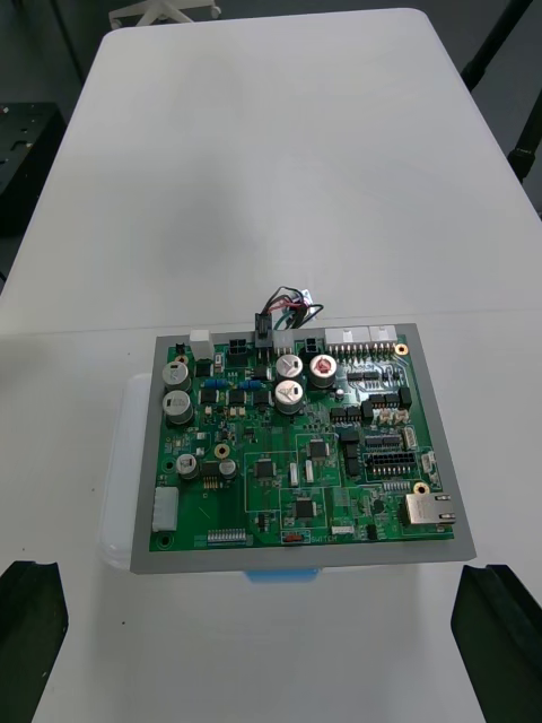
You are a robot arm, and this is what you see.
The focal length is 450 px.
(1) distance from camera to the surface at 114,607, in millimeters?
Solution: about 365 millimeters
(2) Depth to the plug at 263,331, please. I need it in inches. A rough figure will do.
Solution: about 12 inches
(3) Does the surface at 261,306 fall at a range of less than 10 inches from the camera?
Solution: no
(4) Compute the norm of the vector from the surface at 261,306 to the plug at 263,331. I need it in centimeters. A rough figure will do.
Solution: about 23 centimeters
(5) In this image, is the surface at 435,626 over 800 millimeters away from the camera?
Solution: no
